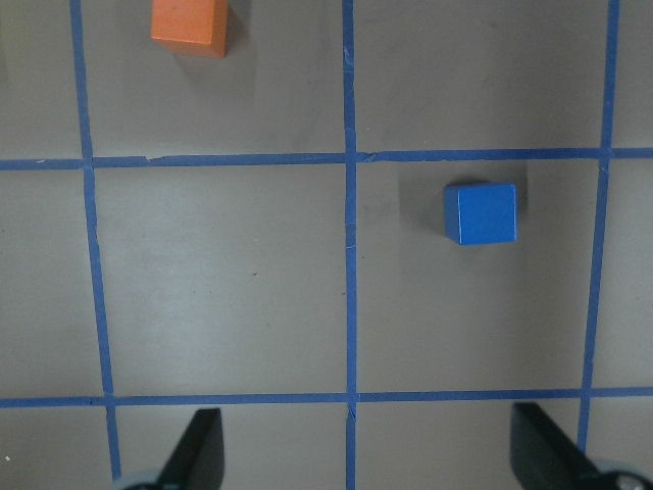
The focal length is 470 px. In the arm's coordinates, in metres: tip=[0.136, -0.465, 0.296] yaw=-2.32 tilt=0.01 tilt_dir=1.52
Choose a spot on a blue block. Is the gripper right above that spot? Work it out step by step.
Blue block: at (480, 209)
Going straight down, the gripper lands at: (344, 274)
Offset right in the picture ≈ 0.114 m
Offset up in the picture ≈ 0.062 m
Picture right, in the arm's axes = (cos(yaw), sin(yaw)) = (cos(-2.32), sin(-2.32)) = (-0.681, -0.732)
Picture up, in the arm's axes = (-sin(yaw), cos(yaw)) = (0.732, -0.681)
Move = offset right * picture right + offset up * picture up = 0.114 * (-0.681, -0.732) + 0.062 * (0.732, -0.681) = (-0.032, -0.126) m
New position = tip + move = (0.136, -0.465) + (-0.032, -0.126) = (0.104, -0.591) m
Length of the move = sqrt((-0.032)^2 + (-0.126)^2) = 0.130 m
Lined up (within 0.02 m)? 0.130 >= 0.02, so no
